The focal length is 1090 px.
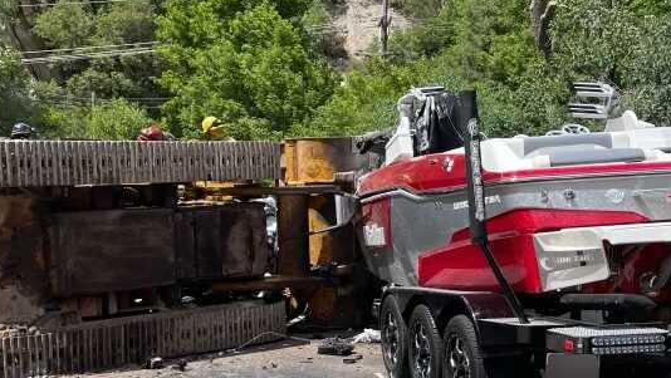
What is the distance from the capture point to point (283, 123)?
3868 cm

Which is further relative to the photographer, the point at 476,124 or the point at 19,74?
the point at 19,74

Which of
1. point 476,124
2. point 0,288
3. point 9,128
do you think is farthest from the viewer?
point 9,128

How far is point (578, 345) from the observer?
6158mm

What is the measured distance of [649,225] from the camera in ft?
21.6

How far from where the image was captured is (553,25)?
78.8ft

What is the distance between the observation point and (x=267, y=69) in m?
38.3

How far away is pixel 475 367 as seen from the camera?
723 centimetres

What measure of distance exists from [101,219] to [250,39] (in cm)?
3124

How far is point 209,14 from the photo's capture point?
43035 millimetres

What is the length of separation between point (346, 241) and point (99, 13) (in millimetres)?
50550

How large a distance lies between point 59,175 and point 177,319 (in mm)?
1928

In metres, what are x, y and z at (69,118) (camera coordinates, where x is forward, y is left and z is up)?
(44.44, 10.78, 2.86)

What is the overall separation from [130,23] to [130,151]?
164 ft

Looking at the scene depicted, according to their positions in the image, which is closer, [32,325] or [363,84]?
[32,325]

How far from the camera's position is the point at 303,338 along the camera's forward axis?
38.6 feet

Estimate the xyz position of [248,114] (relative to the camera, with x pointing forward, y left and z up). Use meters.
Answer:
(39.34, 3.15, 2.68)

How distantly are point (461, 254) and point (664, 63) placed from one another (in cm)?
1313

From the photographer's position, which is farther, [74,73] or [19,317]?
[74,73]

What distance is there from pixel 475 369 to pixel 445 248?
1034 millimetres

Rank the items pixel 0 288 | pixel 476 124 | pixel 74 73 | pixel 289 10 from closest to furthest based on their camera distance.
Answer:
pixel 476 124, pixel 0 288, pixel 289 10, pixel 74 73

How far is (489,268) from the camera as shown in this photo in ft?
24.0

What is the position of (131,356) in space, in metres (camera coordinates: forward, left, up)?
(10.29, 1.91, -1.57)
